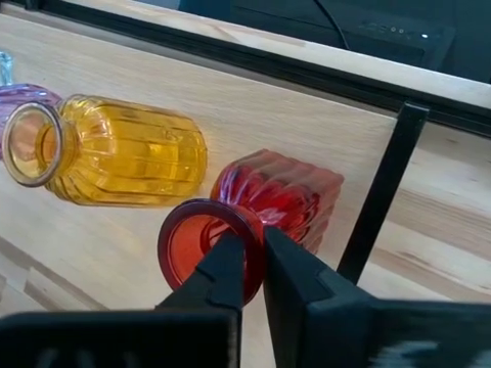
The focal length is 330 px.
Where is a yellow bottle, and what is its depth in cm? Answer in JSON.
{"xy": [113, 152], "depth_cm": 15.2}
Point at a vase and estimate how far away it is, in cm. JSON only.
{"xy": [276, 192], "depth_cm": 13.3}
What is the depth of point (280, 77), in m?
0.348
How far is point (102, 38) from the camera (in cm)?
44.8
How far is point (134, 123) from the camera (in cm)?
16.5
